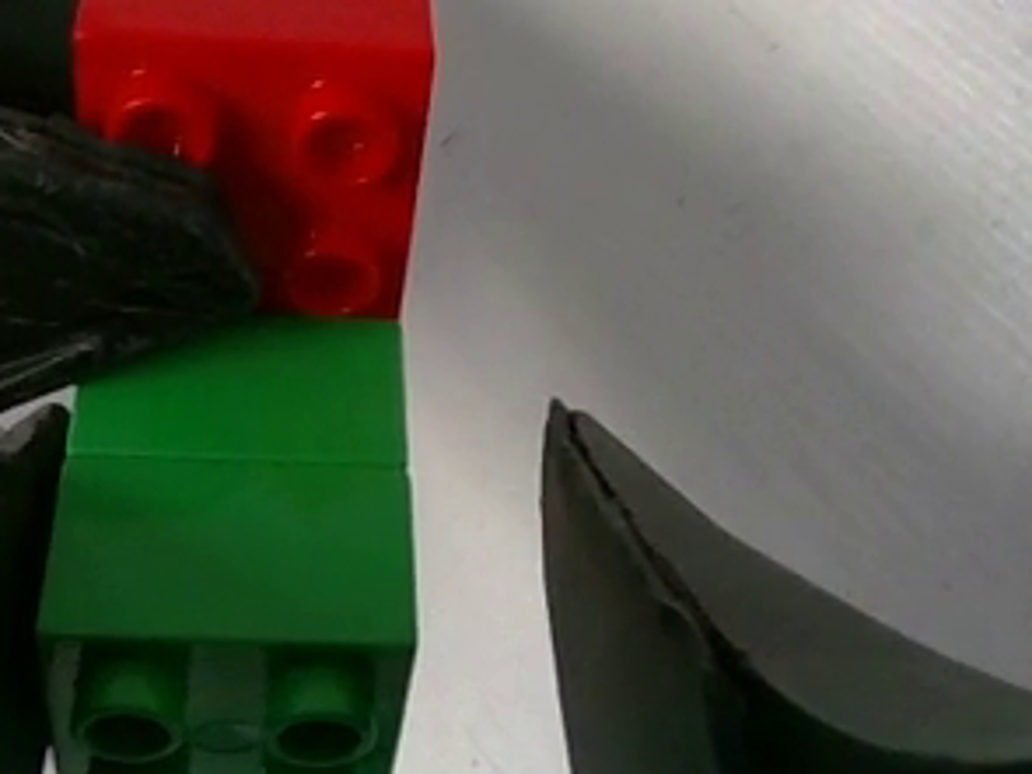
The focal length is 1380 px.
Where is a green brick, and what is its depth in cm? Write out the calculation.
Pixel: (285, 390)
Endpoints: (82, 392), (404, 392)
Apparent span = 404 - 82 = 322 px
True span ~ 3.0 cm
Distance = focal length * true span / apparent span = 1380 * 3.0 / 322 = 12.9 cm
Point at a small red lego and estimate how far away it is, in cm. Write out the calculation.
Pixel: (260, 57)
Endpoints: (77, 112), (426, 132)
Apparent span = sqrt((426 - 77)**2 + (132 - 112)**2) = 350 px
True span ~ 3.1 cm
Distance = focal length * true span / apparent span = 1380 * 3.1 / 350 = 12.2 cm
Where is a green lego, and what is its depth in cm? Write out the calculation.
Pixel: (229, 597)
Endpoints: (43, 647), (410, 655)
Apparent span = sqrt((410 - 43)**2 + (655 - 647)**2) = 367 px
True span ~ 3.0 cm
Distance = focal length * true span / apparent span = 1380 * 3.0 / 367 = 11.3 cm
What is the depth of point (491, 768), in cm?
32.5
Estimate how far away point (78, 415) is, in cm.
12.5
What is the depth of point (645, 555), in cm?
10.2
